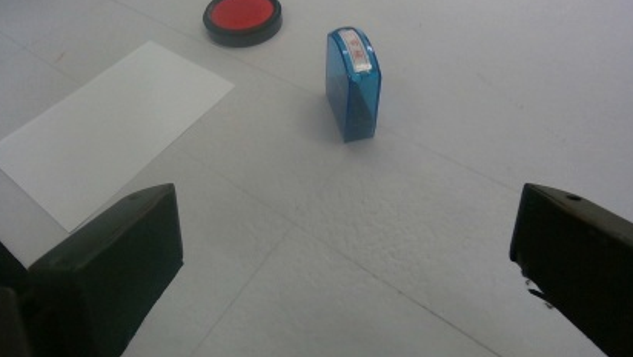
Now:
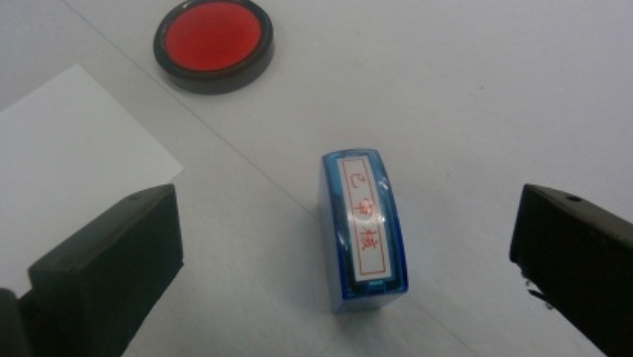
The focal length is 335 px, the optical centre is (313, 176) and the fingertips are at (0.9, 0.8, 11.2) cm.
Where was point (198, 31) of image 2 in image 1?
[233, 9]
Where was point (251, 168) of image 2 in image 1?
[279, 81]
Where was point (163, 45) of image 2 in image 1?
[210, 16]
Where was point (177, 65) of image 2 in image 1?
[219, 27]
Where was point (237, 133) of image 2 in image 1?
[265, 65]
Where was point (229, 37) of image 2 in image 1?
[254, 12]
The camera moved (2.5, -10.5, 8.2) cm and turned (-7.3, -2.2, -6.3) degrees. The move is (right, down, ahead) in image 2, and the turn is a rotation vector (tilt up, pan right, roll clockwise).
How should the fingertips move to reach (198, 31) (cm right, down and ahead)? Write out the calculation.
Match in image 1: (233, 9)
Lens distortion: small
Without the rotation = (233, 9) rotated by (7.3, 2.2, 6.3) degrees = (263, -54)
Shift in y = -54 - 31 = -85 px
Pixels from centre = -54 - 176 = -230 px
Depth = (focal length × move down - pixels from centre × move ahead) / shift = (335 × (-10.5) - (-230) × 8.2) / (-85) = (-3517.5 - (-1886)) / (-85) = -1631.5 / (-85) = 19.2 cm
Right of the camera = (x - centre x) × depth / focal length = (198 - 313) × 19.2 / 335 = -6.6 cm
Down from the camera = (y - centre y) × depth / focal length = (31 - 176) × 19.2 / 335 = -8.3 cm
From the fingertips = (right, down, depth) - fingertips = (-6.6, -8.3, 19.2) - (0.9, 0.8, 11.2) = (-7.5, -9.1, 8.0) cm
Would the fingertips close on that exact spot? no
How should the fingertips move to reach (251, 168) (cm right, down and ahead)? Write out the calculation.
Match in image 1: (279, 81)
Lens distortion: small
Without the rotation = (279, 81) rotated by (7.3, 2.2, 6.3) degrees = (304, 31)
Shift in y = 31 - 168 = -137 px
Pixels from centre = 31 - 176 = -145 px
Depth = (focal length × move down - pixels from centre × move ahead) / shift = (335 × (-10.5) - (-145) × 8.2) / (-137) = (-3517.5 - (-1189)) / (-137) = -2328.5 / (-137) = 17.0 cm
Right of the camera = (x - centre x) × depth / focal length = (251 - 313) × 17.0 / 335 = -3.1 cm
Down from the camera = (y - centre y) × depth / focal length = (168 - 176) × 17.0 / 335 = -0.4 cm
From the fingertips = (right, down, depth) - fingertips = (-3.1, -0.4, 17.0) - (0.9, 0.8, 11.2) = (-4.0, -1.2, 5.8) cm
Would the fingertips close on that exact spot? no
